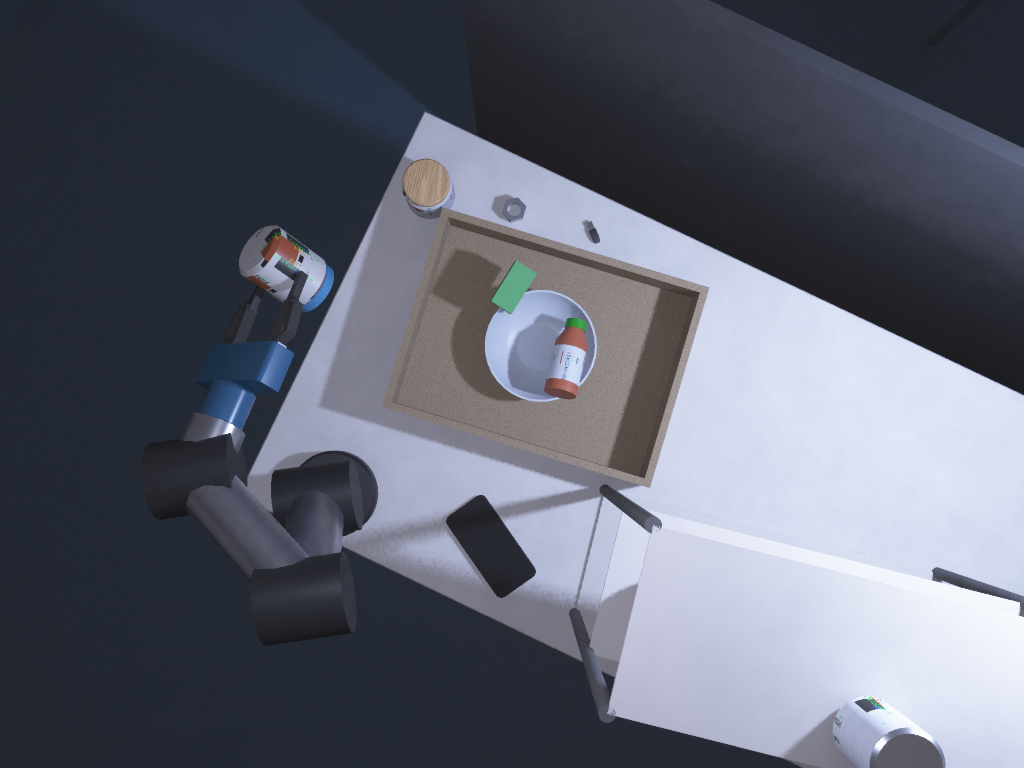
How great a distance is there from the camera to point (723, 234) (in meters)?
2.26

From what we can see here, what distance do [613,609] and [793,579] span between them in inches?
13.09

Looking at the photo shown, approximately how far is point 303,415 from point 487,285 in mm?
337

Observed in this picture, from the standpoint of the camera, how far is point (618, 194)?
233.8 centimetres

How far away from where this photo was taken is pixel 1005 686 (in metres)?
1.10

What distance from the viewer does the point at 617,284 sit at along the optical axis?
168.8 cm

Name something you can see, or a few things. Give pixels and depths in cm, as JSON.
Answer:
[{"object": "nut", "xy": [519, 204], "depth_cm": 167.9}, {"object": "bowl", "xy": [533, 342], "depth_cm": 168.1}]

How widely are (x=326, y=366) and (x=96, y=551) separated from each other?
1127mm

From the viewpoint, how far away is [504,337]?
65.85 inches

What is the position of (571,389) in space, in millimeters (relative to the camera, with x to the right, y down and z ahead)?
(84, 8, 1594)

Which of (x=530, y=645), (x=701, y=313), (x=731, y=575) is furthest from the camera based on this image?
(x=530, y=645)

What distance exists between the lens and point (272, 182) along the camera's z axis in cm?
254.5

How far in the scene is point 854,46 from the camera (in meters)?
2.56

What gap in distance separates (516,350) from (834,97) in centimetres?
58.0

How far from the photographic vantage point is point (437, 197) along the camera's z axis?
1600 mm

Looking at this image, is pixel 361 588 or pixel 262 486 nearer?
pixel 262 486

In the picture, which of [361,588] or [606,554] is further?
[361,588]

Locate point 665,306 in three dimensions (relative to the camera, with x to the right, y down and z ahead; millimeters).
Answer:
(230, -116, 1687)
